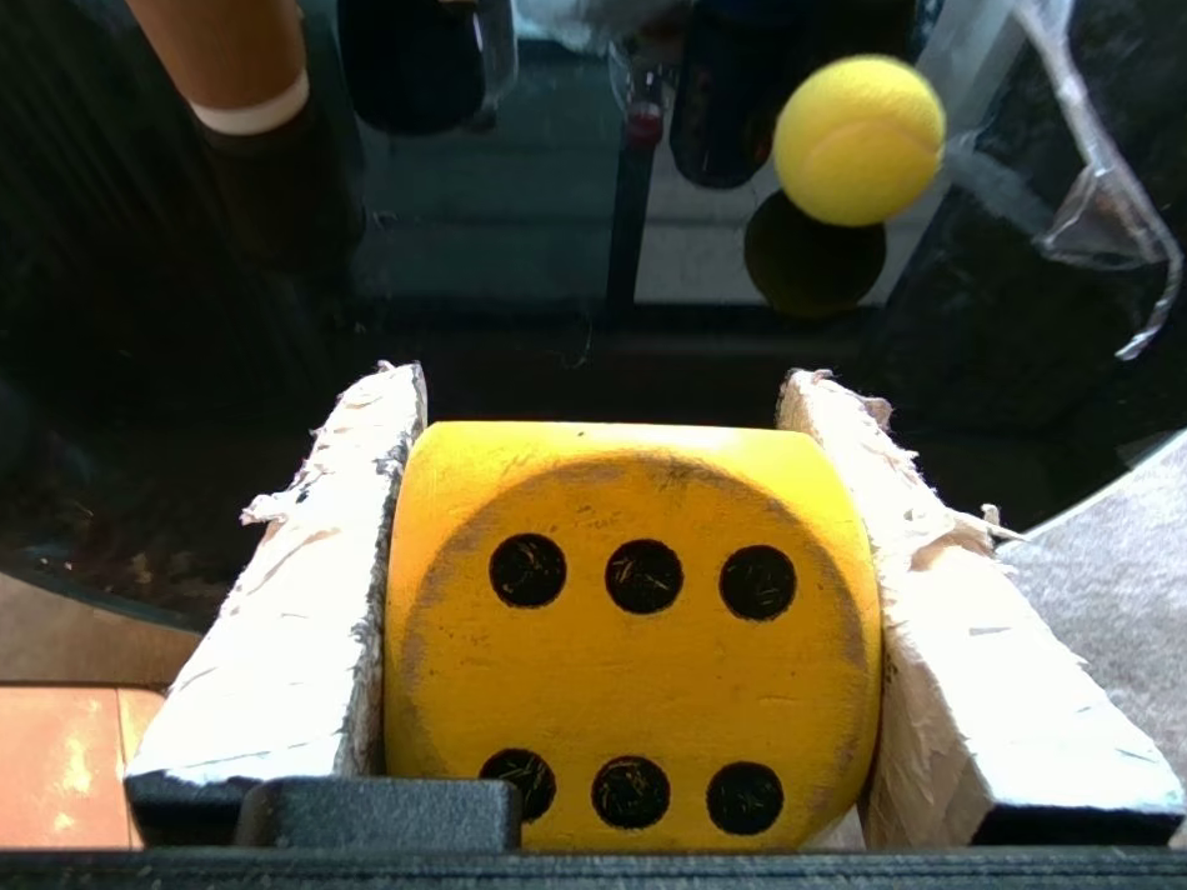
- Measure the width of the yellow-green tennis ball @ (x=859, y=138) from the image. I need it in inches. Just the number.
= 2.5
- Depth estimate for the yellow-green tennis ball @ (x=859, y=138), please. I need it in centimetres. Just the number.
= 31.2
